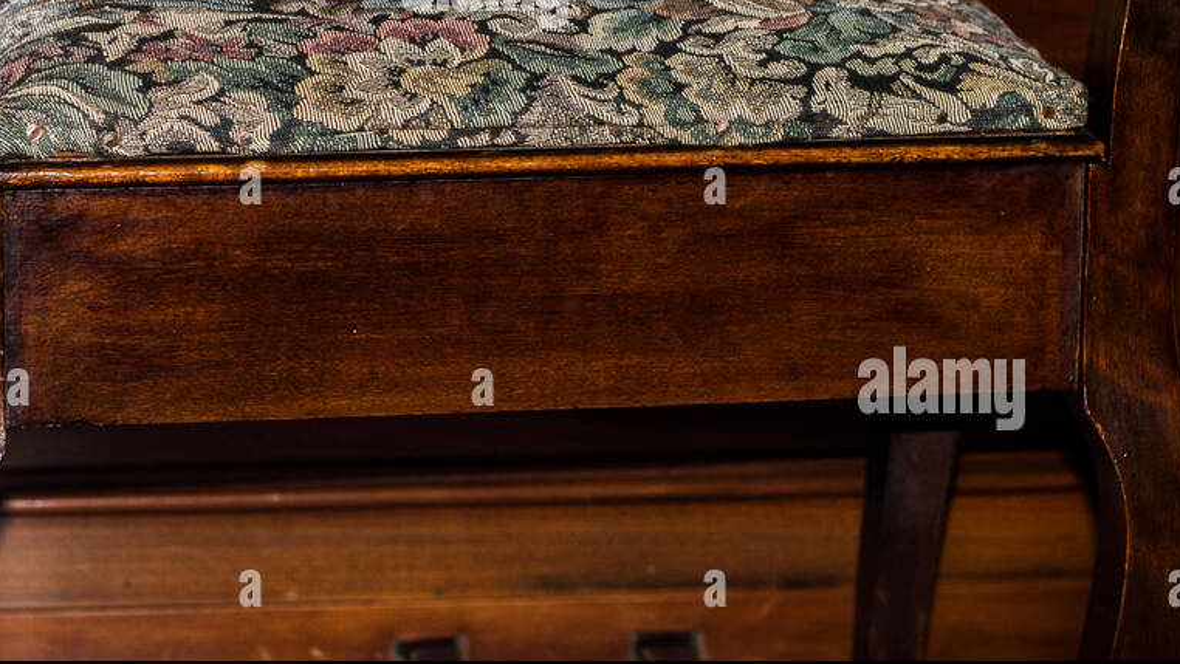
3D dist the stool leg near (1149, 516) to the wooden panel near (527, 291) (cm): 26.6
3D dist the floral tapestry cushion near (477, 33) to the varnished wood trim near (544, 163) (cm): 5.8
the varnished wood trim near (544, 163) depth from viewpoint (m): 1.267
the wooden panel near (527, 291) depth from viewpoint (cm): 128.3
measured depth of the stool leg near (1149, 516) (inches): 51.1
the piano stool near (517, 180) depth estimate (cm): 127.2
